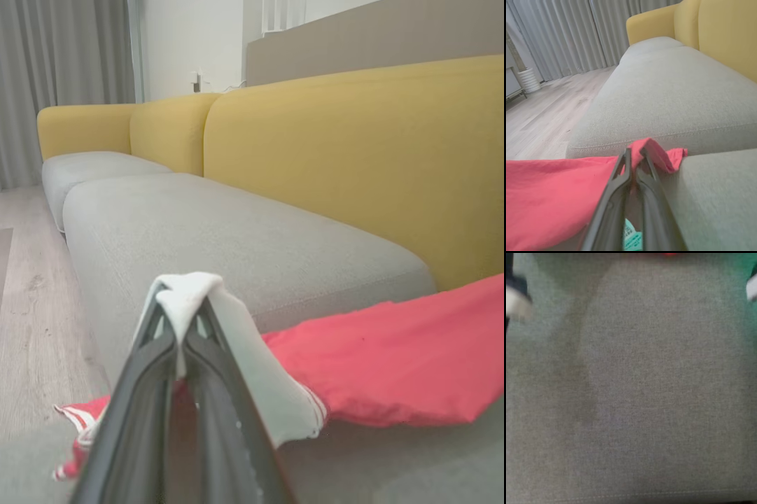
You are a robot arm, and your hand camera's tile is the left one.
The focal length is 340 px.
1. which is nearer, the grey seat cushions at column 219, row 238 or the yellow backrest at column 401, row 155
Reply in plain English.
Of the grey seat cushions at column 219, row 238 and the yellow backrest at column 401, row 155, the camera is closer to the grey seat cushions.
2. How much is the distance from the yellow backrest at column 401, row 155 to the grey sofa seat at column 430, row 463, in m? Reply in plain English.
As the crow flies, the yellow backrest at column 401, row 155 to the grey sofa seat at column 430, row 463 is 0.644 m.
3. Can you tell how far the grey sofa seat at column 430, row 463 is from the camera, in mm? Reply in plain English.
The camera is separated from the grey sofa seat at column 430, row 463 by 223 mm.
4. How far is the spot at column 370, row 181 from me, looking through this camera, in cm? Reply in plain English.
The estimated depth of the spot at column 370, row 181 from the camera is 81.8 cm.
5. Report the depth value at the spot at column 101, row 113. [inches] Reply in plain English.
The spot at column 101, row 113 is at a depth of 90.0 in.
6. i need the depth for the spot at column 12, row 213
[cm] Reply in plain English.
The camera is separated from the spot at column 12, row 213 by 202.1 cm.
